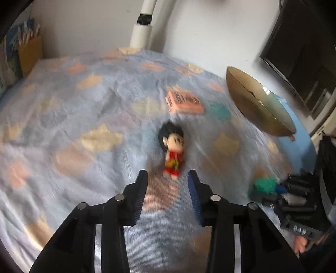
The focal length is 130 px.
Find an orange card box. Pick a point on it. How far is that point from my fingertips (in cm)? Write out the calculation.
Where the fingertips would meet: pixel (166, 174), depth ≈ 13.1 cm
Orange card box: pixel (184, 101), depth ≈ 20.1 cm
Ahead = object depth - fingertip depth = 20.1 - 13.1 = 7.0 cm
Right of the fingertips ≈ 3.0 cm
Down from the fingertips ≈ -9.7 cm
Straight-line distance = sqrt(ahead^2 + right^2 + down^2) = sqrt(7.0^2 + 3.0^2 + (-9.7)^2) = 12.3 cm
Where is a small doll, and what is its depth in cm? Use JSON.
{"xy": [172, 151], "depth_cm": 13.7}
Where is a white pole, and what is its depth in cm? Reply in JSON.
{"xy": [143, 31], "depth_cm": 20.8}
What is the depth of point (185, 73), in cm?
30.7
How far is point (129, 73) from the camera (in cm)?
22.1
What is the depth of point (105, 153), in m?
0.135
